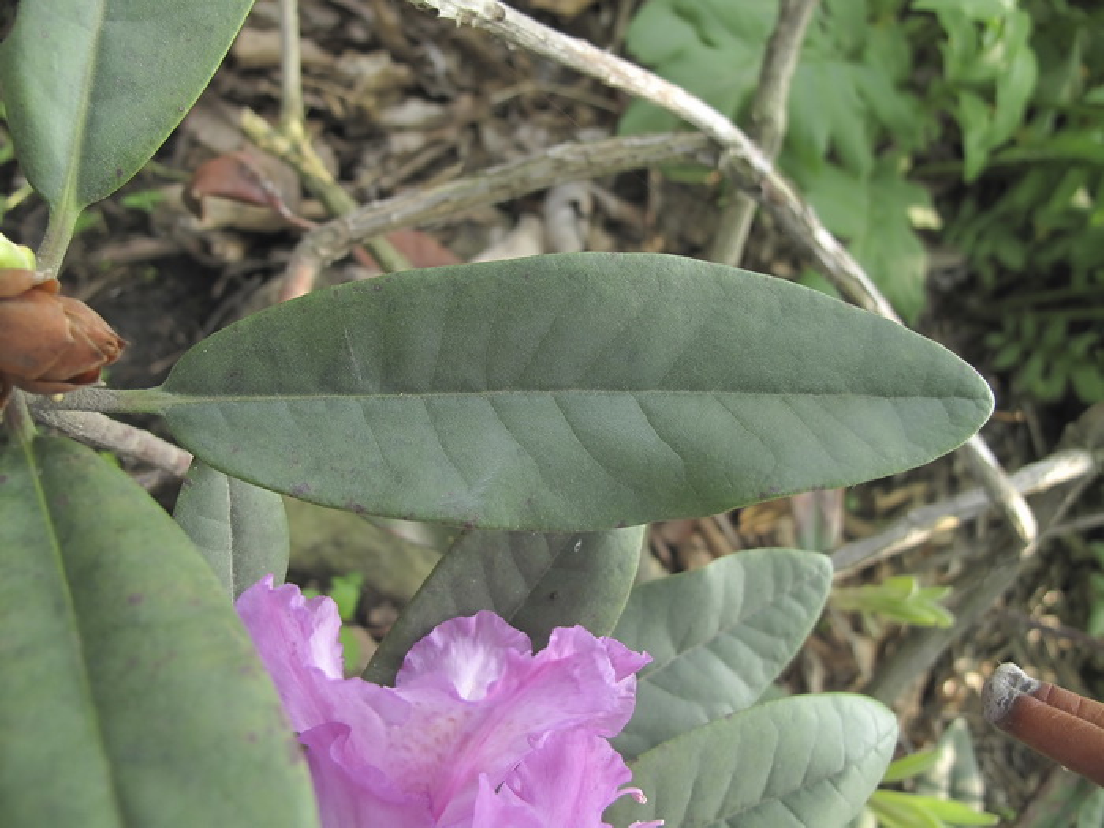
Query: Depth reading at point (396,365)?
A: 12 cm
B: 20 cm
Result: B
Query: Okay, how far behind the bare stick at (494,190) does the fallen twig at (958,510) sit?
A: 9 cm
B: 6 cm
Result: B
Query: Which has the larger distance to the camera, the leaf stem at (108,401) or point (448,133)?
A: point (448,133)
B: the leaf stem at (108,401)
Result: A
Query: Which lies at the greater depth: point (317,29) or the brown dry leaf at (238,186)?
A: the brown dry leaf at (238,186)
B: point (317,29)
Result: B
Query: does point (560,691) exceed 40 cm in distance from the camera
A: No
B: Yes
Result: A
